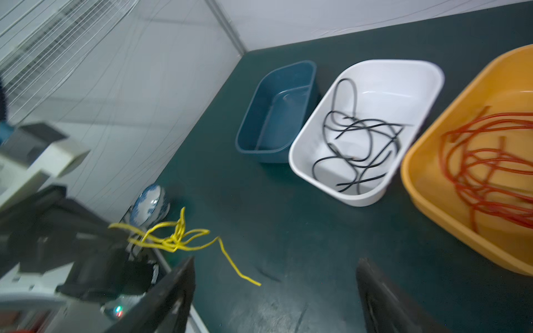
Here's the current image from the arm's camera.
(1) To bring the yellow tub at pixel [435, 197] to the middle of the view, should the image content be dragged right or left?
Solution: Left.
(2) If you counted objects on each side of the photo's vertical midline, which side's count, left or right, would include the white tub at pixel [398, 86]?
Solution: Right.
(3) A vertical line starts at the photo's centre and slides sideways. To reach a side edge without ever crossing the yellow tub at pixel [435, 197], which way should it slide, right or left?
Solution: Left.
